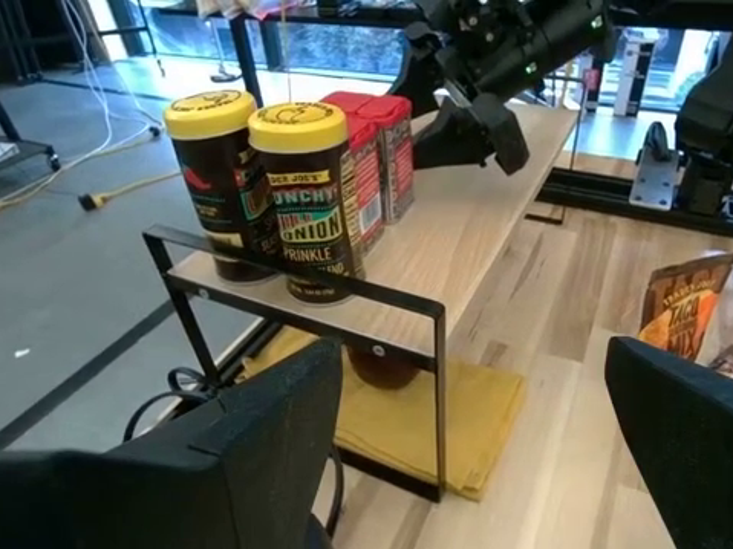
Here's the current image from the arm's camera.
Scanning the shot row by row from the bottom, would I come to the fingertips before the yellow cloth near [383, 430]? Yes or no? No.
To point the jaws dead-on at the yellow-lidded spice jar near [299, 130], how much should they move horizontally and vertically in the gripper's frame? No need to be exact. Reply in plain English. For the TCP to aim directly at the yellow-lidded spice jar near [299, 130], the required in-plane correction is 69 millimeters to the left and 42 millimeters up.
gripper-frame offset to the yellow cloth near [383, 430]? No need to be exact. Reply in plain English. Measured from the fingertips in the end effector's frame, the yellow cloth near [383, 430] lies 41 millimeters to the left, 190 millimeters down and 232 millimeters forward.
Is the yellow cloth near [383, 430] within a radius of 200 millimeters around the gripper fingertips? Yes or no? no
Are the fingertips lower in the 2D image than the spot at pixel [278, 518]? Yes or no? No.
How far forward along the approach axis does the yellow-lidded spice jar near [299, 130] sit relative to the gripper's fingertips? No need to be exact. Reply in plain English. The gripper's remaining advance to be level with the yellow-lidded spice jar near [299, 130] is 151 millimeters.
